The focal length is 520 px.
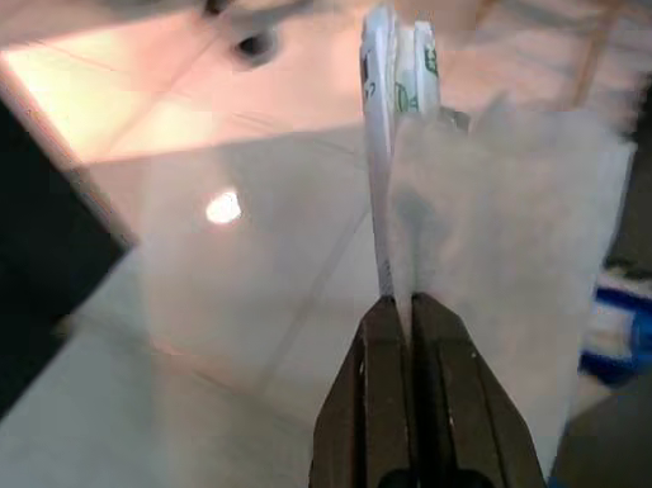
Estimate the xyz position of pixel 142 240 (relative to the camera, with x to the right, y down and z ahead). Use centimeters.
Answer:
(-32.3, -0.6, 93.1)

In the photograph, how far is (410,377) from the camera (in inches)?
3.41

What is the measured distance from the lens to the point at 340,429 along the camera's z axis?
0.07 metres

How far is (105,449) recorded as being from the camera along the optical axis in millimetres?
773

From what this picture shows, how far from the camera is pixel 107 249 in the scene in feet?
2.86

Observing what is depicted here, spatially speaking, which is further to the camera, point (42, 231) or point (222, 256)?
point (222, 256)

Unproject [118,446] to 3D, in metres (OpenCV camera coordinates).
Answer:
(-0.305, 0.300, 0.772)

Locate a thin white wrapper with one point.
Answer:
(506, 241)

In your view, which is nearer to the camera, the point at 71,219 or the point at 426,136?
the point at 426,136

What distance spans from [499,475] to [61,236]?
83.6 centimetres

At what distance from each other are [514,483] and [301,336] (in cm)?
76.5

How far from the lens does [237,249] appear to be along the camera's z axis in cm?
90.7

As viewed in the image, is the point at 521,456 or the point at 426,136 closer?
the point at 521,456

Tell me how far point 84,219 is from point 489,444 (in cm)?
84.3

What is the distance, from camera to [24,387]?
2.694 feet

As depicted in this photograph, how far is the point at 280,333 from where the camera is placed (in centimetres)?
82.2

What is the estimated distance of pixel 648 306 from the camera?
776 mm

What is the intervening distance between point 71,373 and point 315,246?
1.426 feet
